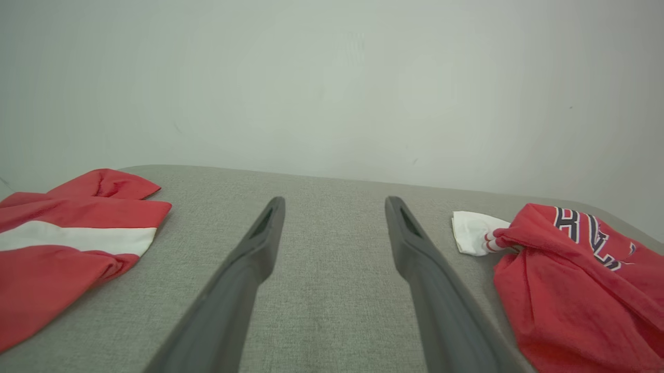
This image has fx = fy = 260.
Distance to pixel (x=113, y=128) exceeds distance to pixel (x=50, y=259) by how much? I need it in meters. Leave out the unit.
0.348
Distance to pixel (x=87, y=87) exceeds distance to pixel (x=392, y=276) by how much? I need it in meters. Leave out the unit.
0.255
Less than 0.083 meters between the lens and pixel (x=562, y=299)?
No
